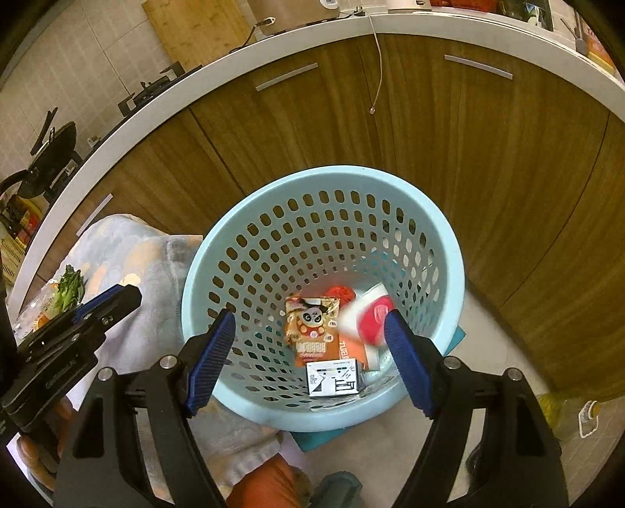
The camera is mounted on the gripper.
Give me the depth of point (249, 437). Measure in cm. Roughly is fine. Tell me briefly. 19 cm.
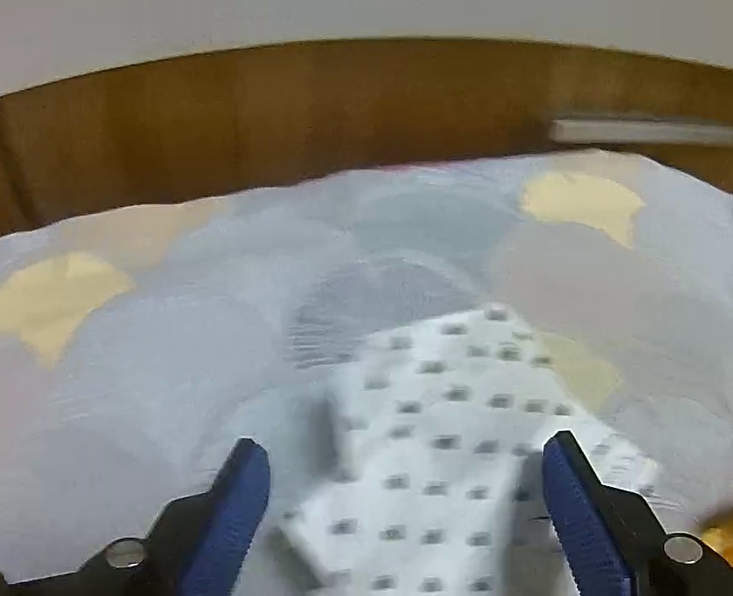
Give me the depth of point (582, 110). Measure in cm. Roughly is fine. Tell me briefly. 22 cm.
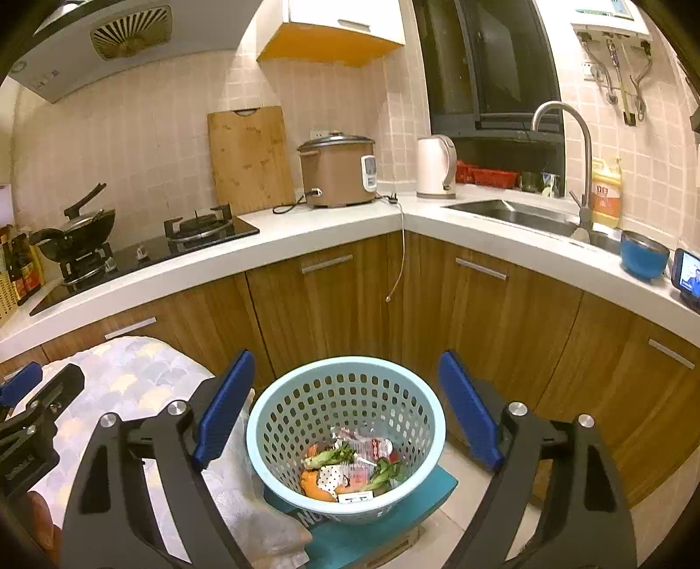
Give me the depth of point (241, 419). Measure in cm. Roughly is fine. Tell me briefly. 32 cm.
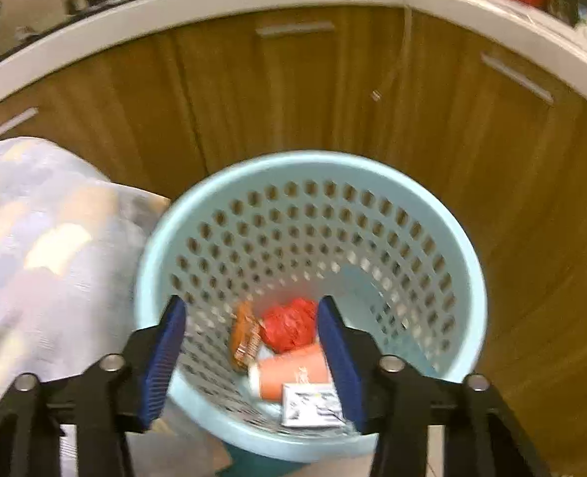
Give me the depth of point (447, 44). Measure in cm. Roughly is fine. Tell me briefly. 43 cm.
